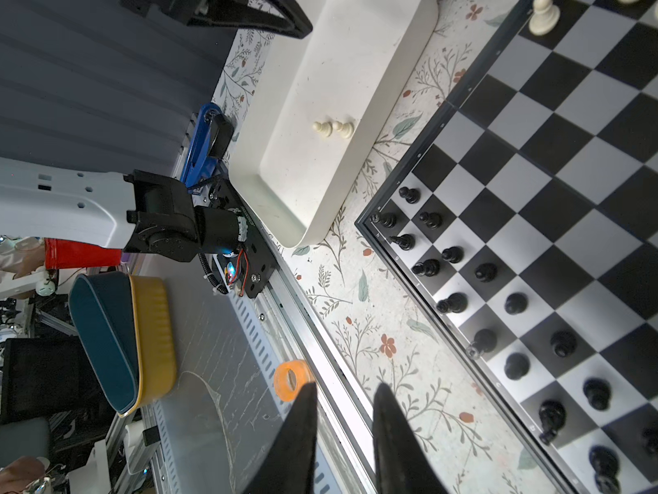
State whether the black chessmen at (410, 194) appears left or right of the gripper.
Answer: right
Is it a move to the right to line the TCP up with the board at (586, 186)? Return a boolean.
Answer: True
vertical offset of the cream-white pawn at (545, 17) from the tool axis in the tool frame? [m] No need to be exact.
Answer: Move the gripper 0.13 m up.
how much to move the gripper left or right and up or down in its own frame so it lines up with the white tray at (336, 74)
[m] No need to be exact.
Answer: It's 0.01 m to the left and 0.10 m up in the gripper's frame.
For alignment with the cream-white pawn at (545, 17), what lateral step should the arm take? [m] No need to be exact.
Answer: Close to 0.13 m to the right.
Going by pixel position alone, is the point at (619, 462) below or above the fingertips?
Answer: The point at (619, 462) appears below the fingertips in the photo.
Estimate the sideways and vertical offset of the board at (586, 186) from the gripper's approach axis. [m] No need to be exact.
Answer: To center the board at (586, 186) on the tool axis, the gripper moves 0.14 m to the right and 0.04 m up.
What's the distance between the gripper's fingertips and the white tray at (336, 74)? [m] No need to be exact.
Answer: 0.32 m from the fingertips.
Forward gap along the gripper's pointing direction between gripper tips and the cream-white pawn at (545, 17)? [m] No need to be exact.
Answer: About 0.15 m.
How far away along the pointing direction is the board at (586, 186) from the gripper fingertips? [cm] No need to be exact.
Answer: Approximately 10 cm.
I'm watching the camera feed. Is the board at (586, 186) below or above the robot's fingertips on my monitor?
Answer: In the 2D image, the board at (586, 186) is above the robot's fingertips.
